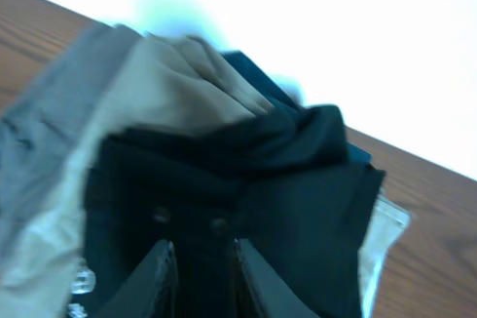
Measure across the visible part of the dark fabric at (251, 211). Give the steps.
Physical size ≈ 19.8 cm
Opposite edges: (87, 211), (371, 211)
Size in pixels = 371 − 87 = 284 px
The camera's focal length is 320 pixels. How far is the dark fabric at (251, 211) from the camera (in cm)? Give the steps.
Depth = focal length × physical size ÷ size in pixels = 320 × 19.8 ÷ 284 = 22.3 cm
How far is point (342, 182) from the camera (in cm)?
22.5
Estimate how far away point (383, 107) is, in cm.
33.7
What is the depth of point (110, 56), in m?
0.32
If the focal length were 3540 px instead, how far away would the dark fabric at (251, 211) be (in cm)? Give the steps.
Depth = focal length × physical size ÷ size in pixels = 3540 × 19.8 ÷ 284 = 246.8 cm
